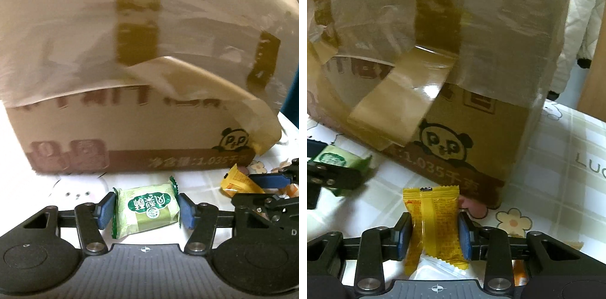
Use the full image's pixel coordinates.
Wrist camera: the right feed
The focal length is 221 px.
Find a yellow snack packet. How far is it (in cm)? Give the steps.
Pixel: (434, 224)
Opposite edges: (427, 187), (434, 258)
Size in the image = sqrt((434 - 427)^2 + (258 - 187)^2) = 71 px
Real size ≈ 4.5 cm
Depth = focal length * real size / size in the image = 221 * 4.5 / 71 = 14.0 cm
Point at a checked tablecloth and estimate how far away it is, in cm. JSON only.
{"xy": [593, 203], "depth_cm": 18.0}
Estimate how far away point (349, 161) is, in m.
0.19
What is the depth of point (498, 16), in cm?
8.3
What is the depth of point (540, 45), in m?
0.08
